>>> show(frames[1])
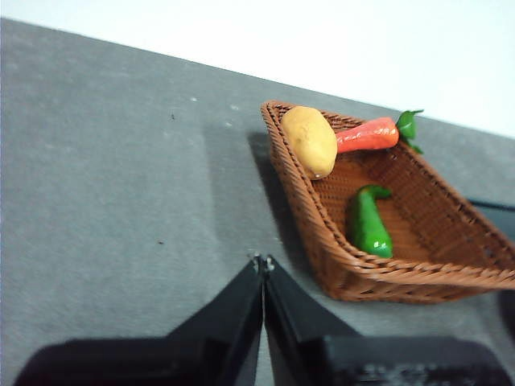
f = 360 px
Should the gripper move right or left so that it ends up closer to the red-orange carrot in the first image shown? Right.
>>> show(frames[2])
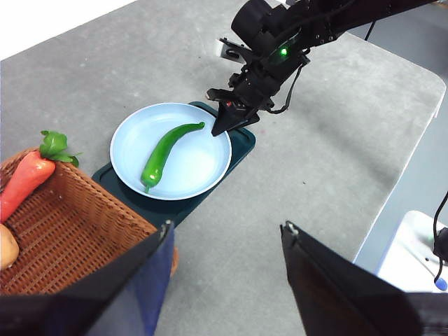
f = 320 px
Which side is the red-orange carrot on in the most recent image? Left.
